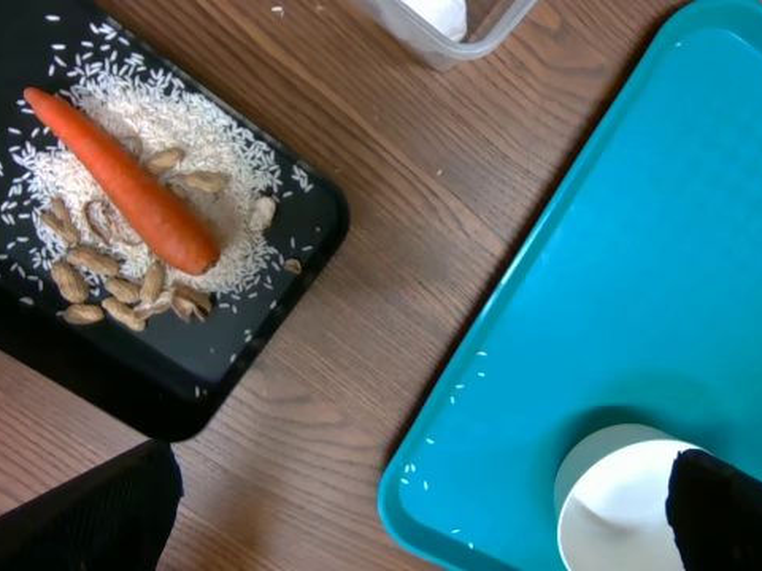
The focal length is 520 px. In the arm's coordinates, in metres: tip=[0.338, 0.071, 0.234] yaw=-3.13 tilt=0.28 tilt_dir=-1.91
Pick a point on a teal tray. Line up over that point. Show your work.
Teal tray: pixel (651, 324)
Going straight down, the gripper lands at: (388, 266)
Gap right in the image ≈ 0.179 m
Gap up in the image ≈ -0.039 m
Image right, in the arm's axes = (cos(yaw), sin(yaw)) = (cos(-3.13), sin(-3.13)) = (-1.000, -0.012)
Image up, in the arm's axes = (-sin(yaw), cos(yaw)) = (0.012, -1.000)
Move = gap right × image right + gap up × image up = 0.179 × (-1.000, -0.012) + (-0.039) × (0.012, -1.000) = (-0.179, 0.037) m
Goal = tip + move = (0.338, 0.071) + (-0.179, 0.037) = (0.159, 0.108) m
Length of the move = √((-0.179)² + 0.037²) = 0.183 m
Lined up already (within 0.02 m)? 0.183 ≥ 0.02, so no
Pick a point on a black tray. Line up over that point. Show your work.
Black tray: pixel (157, 375)
Going straight down, the gripper lands at: (388, 266)
Gap right in the image ≈ -0.147 m
Gap up in the image ≈ -0.071 m
Image right, in the arm's axes = (cos(yaw), sin(yaw)) = (cos(-3.13), sin(-3.13)) = (-1.000, -0.012)
Image up, in the arm's axes = (-sin(yaw), cos(yaw)) = (0.012, -1.000)
Move = gap right × image right + gap up × image up = -0.147 × (-1.000, -0.012) + (-0.071) × (0.012, -1.000) = (0.146, 0.073) m
Goal = tip + move = (0.338, 0.071) + (0.146, 0.073) = (0.484, 0.144) m
Length of the move = √(0.146² + 0.073²) = 0.163 m
Lined up already (within 0.02 m)? 0.163 ≥ 0.02, so no
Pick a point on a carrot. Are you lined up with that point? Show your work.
Carrot: pixel (178, 238)
Going straight down, the gripper lands at: (388, 266)
Gap right in the image ≈ -0.114 m
Gap up in the image ≈ 0.020 m
Image right, in the arm's axes = (cos(yaw), sin(yaw)) = (cos(-3.13), sin(-3.13)) = (-1.000, -0.012)
Image up, in the arm's axes = (-sin(yaw), cos(yaw)) = (0.012, -1.000)
Move = gap right × image right + gap up × image up = -0.114 × (-1.000, -0.012) + 0.020 × (0.012, -1.000) = (0.114, -0.019) m
Goal = tip + move = (0.338, 0.071) + (0.114, -0.019) = (0.452, 0.052) m
Length of the move = √(0.114² + (-0.019)²) = 0.116 m
Lined up (within 0.02 m)? 0.116 ≥ 0.02, so no
